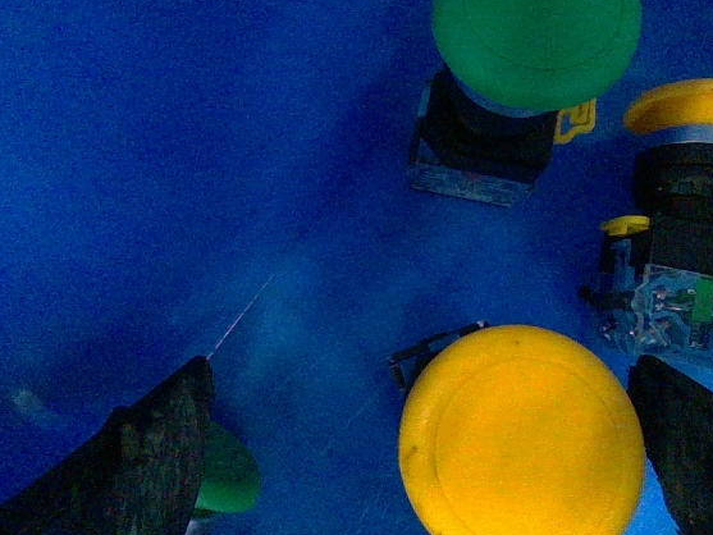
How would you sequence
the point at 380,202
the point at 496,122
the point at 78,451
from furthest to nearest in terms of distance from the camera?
1. the point at 380,202
2. the point at 496,122
3. the point at 78,451

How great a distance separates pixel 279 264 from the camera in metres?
0.16

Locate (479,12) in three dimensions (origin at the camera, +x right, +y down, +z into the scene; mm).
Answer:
(22, -45, 89)

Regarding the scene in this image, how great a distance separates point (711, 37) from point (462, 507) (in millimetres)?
190

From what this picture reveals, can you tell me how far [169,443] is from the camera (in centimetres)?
8.2

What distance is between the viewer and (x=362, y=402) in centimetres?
15.1

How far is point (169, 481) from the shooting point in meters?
0.08

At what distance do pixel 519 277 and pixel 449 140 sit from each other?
52mm

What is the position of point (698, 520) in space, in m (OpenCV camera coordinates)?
(0.056, 0.041, 0.082)

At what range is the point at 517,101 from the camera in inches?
3.67

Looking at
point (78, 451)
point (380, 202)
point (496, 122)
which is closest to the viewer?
point (78, 451)

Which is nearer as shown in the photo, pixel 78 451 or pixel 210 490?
pixel 78 451

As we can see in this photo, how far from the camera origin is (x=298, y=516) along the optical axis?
0.14 m

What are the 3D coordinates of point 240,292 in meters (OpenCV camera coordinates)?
(-0.035, 0.007, 0.154)

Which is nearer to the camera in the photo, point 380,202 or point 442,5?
point 442,5

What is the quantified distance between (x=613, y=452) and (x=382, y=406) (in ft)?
0.27

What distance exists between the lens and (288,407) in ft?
0.49

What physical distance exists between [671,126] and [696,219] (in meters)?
0.03

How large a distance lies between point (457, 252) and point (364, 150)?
45mm

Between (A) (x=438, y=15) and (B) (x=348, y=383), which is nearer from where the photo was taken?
(A) (x=438, y=15)

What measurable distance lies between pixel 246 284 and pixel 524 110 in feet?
0.30

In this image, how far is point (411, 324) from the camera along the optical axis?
156 mm

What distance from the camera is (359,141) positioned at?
16.3 cm
